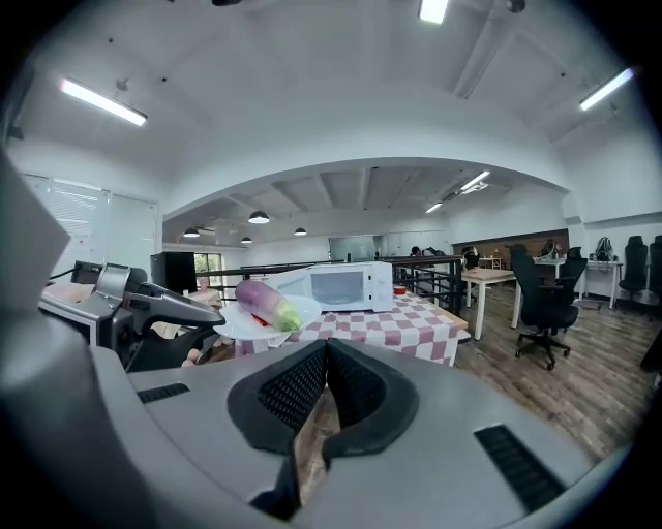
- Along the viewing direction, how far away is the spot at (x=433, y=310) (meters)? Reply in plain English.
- The depth of the spot at (x=433, y=310) is 0.69 m.
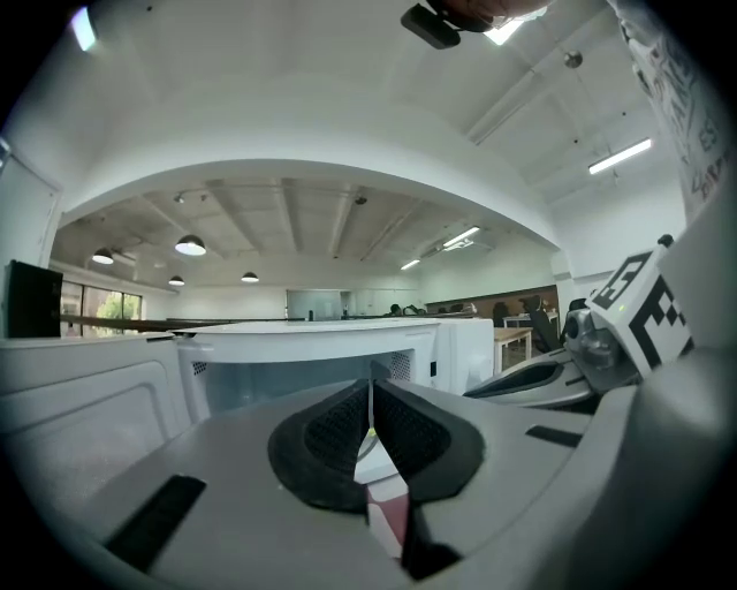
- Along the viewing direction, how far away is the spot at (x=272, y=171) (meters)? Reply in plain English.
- The depth of the spot at (x=272, y=171) is 1.07 m.
